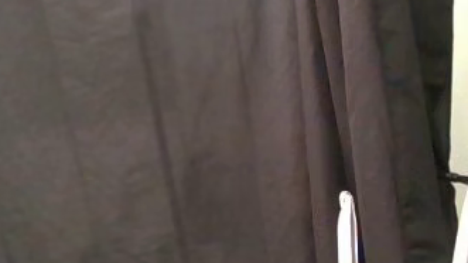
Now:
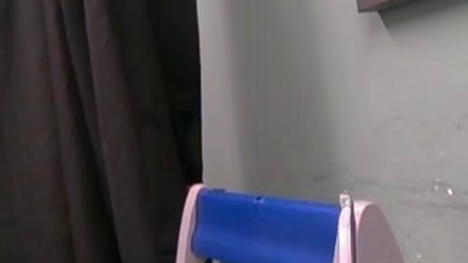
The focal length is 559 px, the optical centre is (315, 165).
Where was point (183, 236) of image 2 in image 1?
[463, 236]
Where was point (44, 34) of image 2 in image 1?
[292, 3]
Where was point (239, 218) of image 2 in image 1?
out of view
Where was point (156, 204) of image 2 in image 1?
[405, 188]
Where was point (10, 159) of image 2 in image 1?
[256, 133]
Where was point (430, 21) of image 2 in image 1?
out of view
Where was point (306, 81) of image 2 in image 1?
out of view
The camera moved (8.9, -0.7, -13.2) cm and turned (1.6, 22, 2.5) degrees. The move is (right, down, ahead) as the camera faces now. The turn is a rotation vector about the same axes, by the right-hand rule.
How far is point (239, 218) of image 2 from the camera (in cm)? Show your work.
In image 1: out of view, so can't triangulate
Estimated depth ≈ 53.3 cm
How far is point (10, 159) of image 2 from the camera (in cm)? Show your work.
In image 1: (256, 133)
Lens distortion: small
With the camera's turn undone = (256, 133) rotated by (-1.6, -22, -2.5) degrees = (17, 154)
Disparity in x = 17 − 10 = 7 px, too small to triangulate
Estimated depth ≈ 113.5 cm
